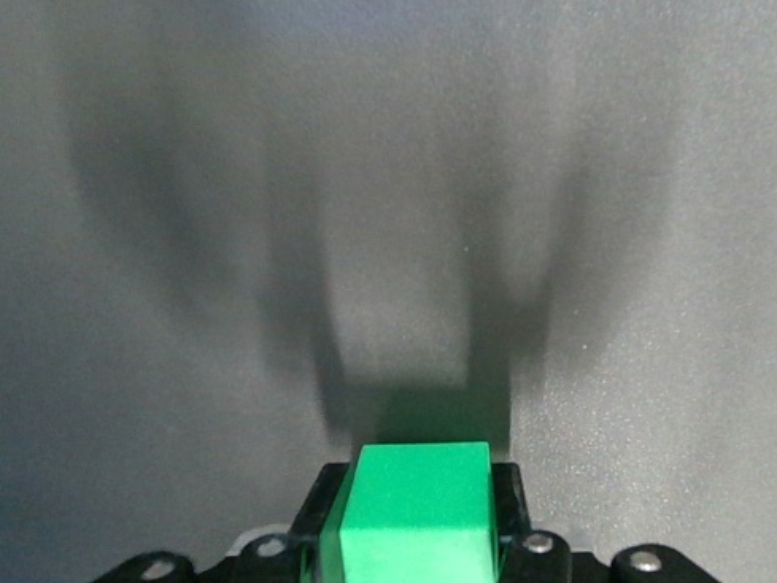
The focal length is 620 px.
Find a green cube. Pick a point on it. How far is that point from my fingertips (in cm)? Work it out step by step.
Where the fingertips would meet: at (422, 525), depth ~ 16.4 cm
Green cube: at (418, 520), depth ~ 12.8 cm
Ahead = object depth - fingertip depth = 12.8 - 16.4 = -3.6 cm
Right of the fingertips ~ 0.1 cm
Down from the fingertips ~ -1.5 cm
Total distance = sqrt(ahead**2 + right**2 + down**2) = sqrt((-3.6)**2 + 0.1**2 + (-1.5)**2) = 3.9 cm
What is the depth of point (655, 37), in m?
0.126
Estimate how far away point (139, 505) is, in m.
0.182
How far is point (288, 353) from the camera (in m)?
0.160
